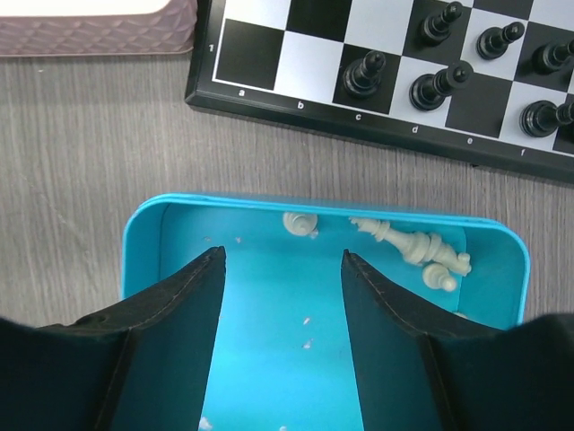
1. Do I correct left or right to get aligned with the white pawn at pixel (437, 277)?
right
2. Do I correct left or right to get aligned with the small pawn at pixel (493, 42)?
right
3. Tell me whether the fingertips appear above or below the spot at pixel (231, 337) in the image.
above
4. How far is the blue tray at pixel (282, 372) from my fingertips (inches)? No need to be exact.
4 inches
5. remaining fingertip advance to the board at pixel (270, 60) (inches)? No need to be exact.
4 inches
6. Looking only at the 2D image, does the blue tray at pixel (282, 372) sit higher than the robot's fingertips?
no
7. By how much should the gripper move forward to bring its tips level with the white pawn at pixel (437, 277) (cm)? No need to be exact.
2 centimetres
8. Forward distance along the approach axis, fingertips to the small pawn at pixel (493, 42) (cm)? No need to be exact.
10 centimetres
